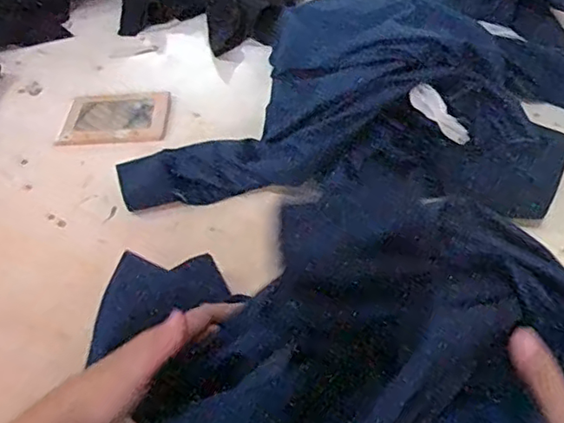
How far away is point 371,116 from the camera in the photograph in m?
0.601

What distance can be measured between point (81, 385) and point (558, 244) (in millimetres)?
450

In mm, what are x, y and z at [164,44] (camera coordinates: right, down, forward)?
(-184, -261, 875)

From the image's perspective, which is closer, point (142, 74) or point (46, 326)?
point (46, 326)

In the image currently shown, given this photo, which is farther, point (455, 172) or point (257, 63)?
point (257, 63)

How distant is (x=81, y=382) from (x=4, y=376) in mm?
160

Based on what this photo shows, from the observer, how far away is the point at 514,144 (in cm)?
56.4

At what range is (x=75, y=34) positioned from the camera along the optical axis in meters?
0.907

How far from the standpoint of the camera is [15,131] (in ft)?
2.357

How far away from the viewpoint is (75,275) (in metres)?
0.558

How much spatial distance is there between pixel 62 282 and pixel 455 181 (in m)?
0.387

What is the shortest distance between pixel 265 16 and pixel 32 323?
55.9 cm

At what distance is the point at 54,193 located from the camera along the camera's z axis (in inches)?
25.33

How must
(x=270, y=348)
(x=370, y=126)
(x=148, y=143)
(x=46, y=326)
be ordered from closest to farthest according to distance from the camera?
(x=270, y=348), (x=46, y=326), (x=370, y=126), (x=148, y=143)

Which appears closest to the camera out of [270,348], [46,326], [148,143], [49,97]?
[270,348]

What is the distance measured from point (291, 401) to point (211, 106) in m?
0.437

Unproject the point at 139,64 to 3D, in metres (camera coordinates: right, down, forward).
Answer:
(-0.211, -0.218, 0.830)

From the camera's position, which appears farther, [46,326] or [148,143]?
[148,143]

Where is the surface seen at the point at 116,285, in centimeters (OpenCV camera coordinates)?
(-13.8, 6.0, 48.8)

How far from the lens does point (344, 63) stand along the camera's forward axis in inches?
24.20

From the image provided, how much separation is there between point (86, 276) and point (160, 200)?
11.1 cm

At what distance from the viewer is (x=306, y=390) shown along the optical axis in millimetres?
431

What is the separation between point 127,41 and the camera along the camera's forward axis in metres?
0.873
